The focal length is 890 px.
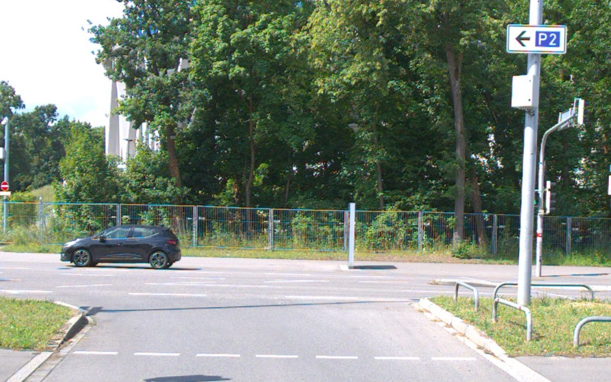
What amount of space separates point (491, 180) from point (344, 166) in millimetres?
7384

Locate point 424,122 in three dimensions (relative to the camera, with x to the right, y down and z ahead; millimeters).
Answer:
(5732, -3161, 42982)

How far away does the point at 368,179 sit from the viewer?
43.7 metres

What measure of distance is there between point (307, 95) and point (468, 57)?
8635 millimetres

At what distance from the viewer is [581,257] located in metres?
38.6

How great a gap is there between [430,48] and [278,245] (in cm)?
1122

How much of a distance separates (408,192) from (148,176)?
12.8 metres

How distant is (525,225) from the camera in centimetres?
4390

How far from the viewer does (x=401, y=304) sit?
16.2 metres

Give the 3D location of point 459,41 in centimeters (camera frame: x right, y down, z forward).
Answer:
(655, -603, 3777)

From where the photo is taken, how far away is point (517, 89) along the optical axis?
148ft

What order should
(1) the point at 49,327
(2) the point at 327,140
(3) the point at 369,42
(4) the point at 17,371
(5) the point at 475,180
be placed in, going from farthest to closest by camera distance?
(2) the point at 327,140 > (5) the point at 475,180 > (3) the point at 369,42 > (1) the point at 49,327 > (4) the point at 17,371

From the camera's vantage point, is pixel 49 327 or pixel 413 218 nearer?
pixel 49 327

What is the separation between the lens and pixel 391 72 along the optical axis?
4267 cm

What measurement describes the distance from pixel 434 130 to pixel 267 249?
36.2ft

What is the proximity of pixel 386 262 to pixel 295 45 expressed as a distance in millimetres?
11420

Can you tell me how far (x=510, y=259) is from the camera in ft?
126

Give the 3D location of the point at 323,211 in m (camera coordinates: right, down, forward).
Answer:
(0.86, 0.94, 42.80)

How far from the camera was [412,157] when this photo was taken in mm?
43514

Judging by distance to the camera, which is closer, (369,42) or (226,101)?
(369,42)

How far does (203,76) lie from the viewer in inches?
1709

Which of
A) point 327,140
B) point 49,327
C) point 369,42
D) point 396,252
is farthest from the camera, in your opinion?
point 327,140

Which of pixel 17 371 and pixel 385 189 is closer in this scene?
pixel 17 371
